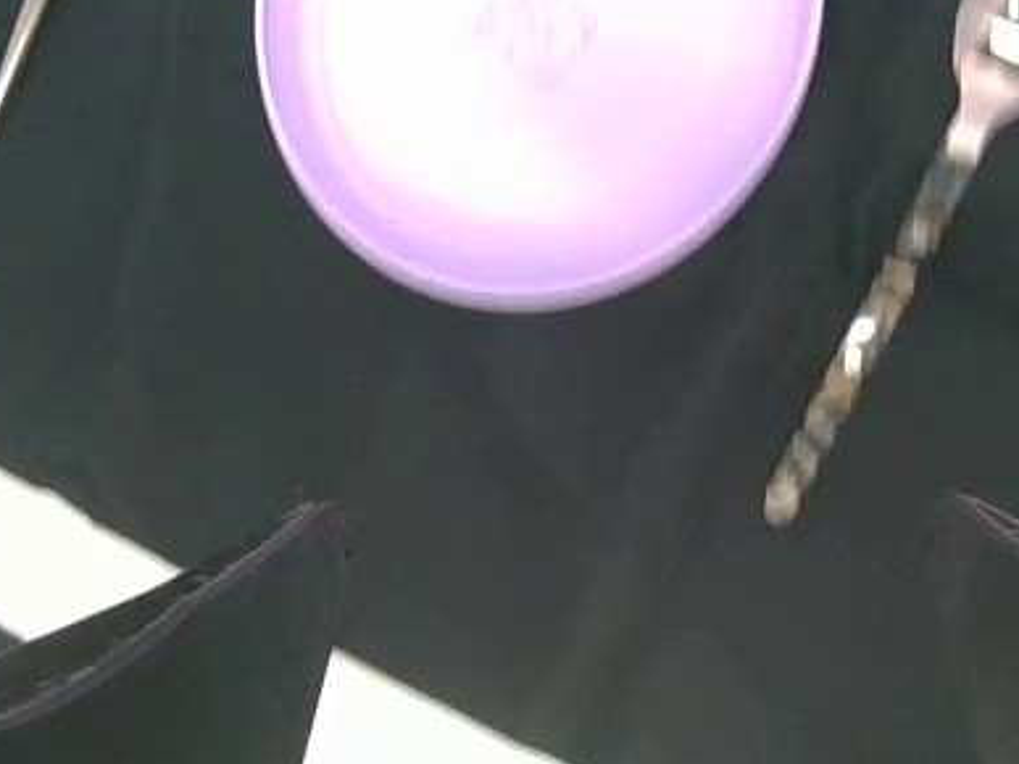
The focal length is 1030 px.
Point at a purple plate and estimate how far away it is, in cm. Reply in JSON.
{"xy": [538, 11], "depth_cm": 36.3}
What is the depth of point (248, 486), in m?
0.403
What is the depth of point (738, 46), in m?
0.344
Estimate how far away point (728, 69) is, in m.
0.345
